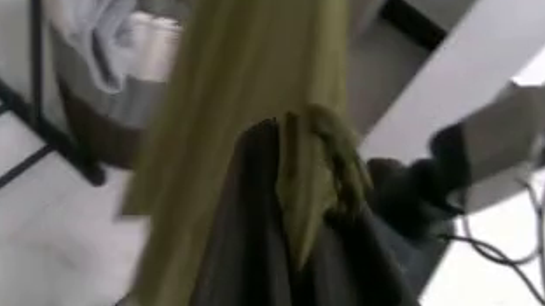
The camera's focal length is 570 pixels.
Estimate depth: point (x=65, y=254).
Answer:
1106 mm
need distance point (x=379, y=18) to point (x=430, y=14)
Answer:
160 mm
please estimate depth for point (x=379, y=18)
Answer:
1866 mm
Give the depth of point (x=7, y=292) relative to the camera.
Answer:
1027 mm
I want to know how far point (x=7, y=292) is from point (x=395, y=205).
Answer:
745 mm
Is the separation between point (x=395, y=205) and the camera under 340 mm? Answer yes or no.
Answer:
no
